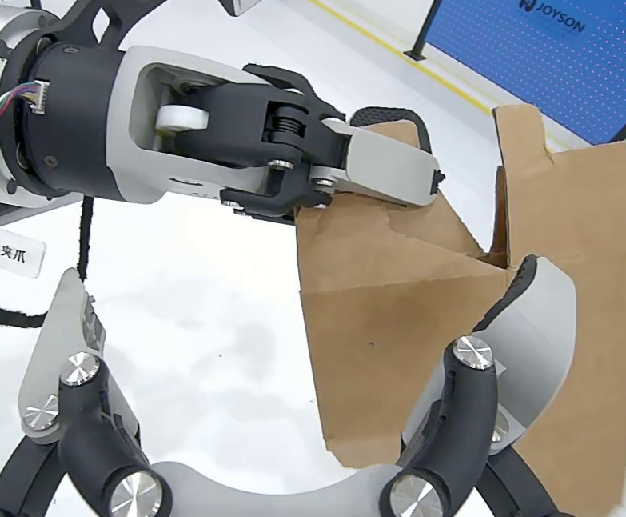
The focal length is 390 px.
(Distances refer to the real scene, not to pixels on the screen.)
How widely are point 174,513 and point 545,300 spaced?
8.4 centimetres

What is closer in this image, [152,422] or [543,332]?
[543,332]

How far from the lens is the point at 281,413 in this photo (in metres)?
0.40

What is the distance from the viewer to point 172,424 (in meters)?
0.37

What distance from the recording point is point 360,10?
2.70 metres

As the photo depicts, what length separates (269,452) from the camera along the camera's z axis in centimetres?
37.6

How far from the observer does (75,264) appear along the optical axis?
1.439 feet

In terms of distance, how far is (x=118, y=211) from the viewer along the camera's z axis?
49.7cm

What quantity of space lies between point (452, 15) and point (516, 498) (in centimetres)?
284.4

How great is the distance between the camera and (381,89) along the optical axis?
2.20 meters

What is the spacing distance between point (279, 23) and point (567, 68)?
1.75 metres

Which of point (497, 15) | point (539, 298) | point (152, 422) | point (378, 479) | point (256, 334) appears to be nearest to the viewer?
point (378, 479)

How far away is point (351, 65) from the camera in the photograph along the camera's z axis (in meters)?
2.30

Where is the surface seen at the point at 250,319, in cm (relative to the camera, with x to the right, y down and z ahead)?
(-8.3, 7.6, 45.3)

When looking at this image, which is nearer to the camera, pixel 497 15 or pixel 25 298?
pixel 25 298

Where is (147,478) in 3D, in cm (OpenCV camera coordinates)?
(-2.7, 3.5, 5.9)

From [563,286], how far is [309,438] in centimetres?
35.8

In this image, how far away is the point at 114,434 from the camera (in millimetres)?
71

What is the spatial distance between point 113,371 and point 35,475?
0.35m

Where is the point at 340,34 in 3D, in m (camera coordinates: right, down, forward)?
(0.153, -1.512, 2.541)

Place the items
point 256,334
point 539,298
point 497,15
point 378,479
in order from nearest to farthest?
1. point 378,479
2. point 539,298
3. point 256,334
4. point 497,15

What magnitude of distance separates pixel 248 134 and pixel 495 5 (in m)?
2.66

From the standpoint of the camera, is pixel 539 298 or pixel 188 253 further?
pixel 188 253
